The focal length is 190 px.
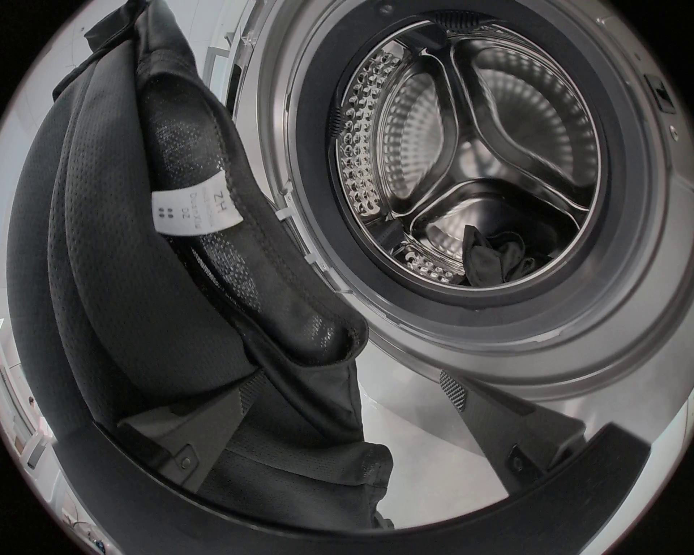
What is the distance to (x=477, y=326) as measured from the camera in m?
0.142

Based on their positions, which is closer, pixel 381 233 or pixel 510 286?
pixel 510 286

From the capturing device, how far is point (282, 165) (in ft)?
0.790

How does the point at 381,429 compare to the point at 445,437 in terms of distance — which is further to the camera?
the point at 381,429

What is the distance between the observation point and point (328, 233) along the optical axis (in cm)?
24.8

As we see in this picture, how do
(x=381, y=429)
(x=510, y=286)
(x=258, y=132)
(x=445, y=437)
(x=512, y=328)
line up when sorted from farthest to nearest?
(x=381, y=429) → (x=445, y=437) → (x=258, y=132) → (x=510, y=286) → (x=512, y=328)

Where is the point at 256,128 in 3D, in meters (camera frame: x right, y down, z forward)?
(-0.133, -0.218, 0.213)

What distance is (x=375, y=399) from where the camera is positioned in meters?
0.428

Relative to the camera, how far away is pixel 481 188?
0.292 meters

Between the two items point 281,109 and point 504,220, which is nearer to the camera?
point 281,109

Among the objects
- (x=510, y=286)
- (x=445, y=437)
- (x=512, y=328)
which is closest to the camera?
(x=512, y=328)

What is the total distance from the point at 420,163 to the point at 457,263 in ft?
0.833

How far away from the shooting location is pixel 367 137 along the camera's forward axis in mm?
380

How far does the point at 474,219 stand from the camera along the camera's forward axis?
0.342 m

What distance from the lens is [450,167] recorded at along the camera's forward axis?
307 millimetres

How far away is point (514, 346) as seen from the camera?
0.116 meters

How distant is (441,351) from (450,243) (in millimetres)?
310

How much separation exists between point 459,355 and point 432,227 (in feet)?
1.109

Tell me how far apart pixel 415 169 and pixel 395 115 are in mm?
139

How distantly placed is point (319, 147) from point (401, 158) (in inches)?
10.86

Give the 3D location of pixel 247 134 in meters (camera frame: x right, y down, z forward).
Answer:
(-0.164, -0.233, 0.240)

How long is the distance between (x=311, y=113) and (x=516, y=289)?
0.293 meters

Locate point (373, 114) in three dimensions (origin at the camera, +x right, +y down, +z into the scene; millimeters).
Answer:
(60, -372, 343)
